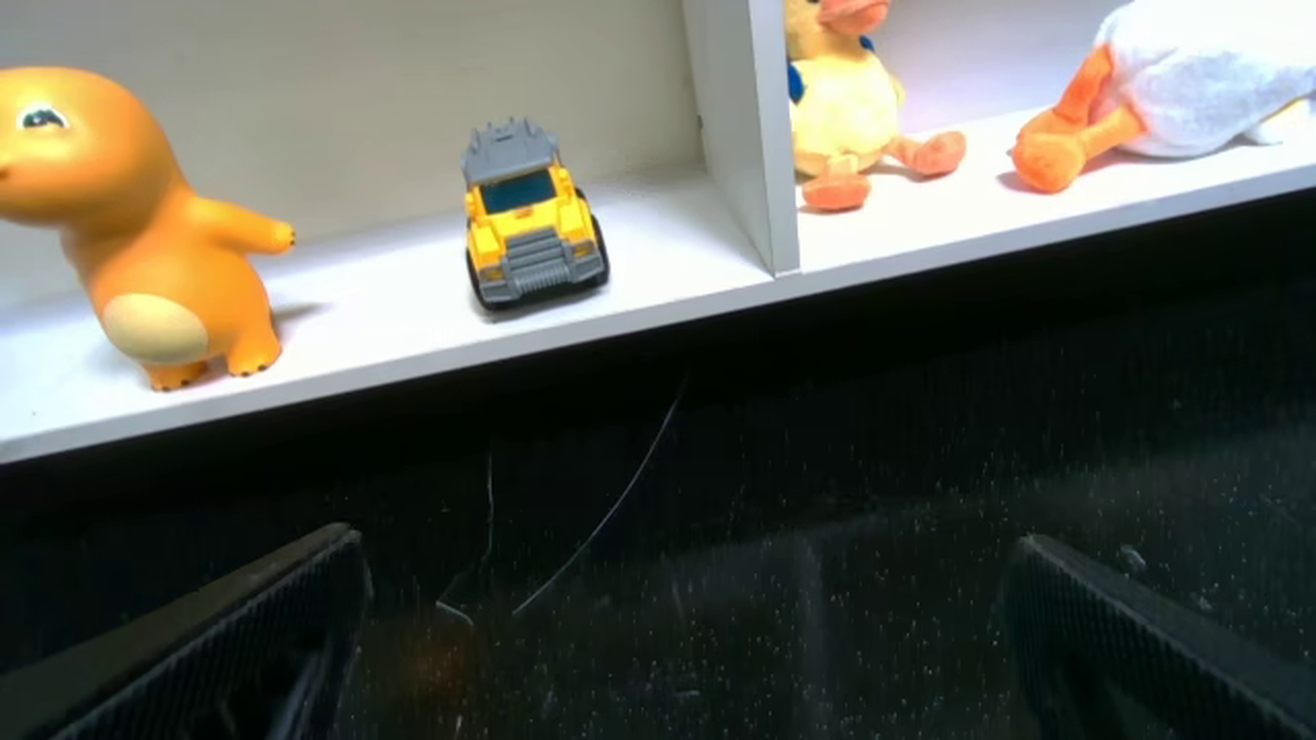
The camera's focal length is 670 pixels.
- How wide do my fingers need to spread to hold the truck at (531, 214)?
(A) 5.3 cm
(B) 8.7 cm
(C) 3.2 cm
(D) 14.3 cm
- (A) 5.3 cm
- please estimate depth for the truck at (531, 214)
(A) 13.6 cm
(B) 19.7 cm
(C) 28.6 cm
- (C) 28.6 cm
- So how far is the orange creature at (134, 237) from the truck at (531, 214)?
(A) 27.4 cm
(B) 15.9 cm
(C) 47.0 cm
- (B) 15.9 cm
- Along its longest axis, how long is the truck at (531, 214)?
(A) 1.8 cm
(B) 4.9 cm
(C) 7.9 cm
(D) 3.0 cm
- (C) 7.9 cm
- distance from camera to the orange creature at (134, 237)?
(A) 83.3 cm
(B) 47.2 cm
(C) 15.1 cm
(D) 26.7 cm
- (D) 26.7 cm
